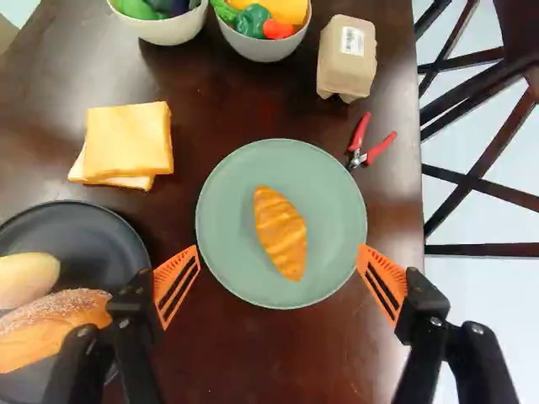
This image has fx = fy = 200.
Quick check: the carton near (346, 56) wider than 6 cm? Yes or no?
yes
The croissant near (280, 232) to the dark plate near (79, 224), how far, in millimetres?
289 mm
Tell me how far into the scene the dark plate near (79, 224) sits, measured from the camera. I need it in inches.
11.2 in
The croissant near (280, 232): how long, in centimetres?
12.2 cm
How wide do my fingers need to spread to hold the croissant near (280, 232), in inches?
2.6 in
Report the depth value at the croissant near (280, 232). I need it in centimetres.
26.8 cm
